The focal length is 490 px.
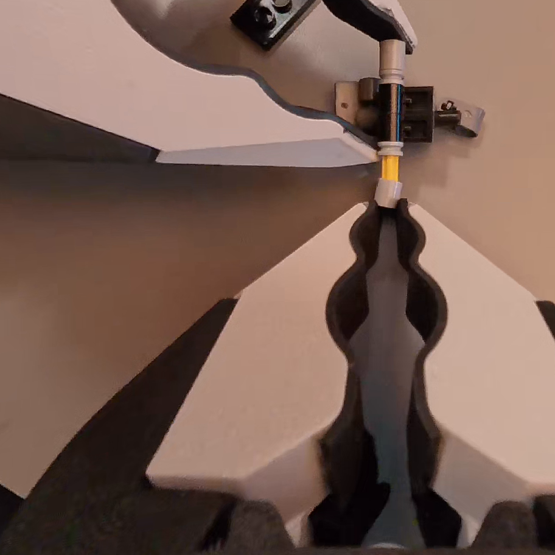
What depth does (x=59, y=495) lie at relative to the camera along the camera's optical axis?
2.79 inches

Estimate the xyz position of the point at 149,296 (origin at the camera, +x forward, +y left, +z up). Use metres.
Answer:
(0.166, 0.037, -0.005)

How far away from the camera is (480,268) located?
96 mm

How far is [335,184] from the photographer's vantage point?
0.156 metres

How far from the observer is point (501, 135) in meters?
0.145

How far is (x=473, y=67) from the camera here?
0.148m

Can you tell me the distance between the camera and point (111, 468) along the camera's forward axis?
73 mm

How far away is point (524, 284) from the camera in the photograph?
14.1cm

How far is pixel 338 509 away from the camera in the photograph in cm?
14.7

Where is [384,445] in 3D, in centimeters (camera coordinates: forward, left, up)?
(14.7, -3.4, -5.0)

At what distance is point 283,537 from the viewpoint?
0.060 m
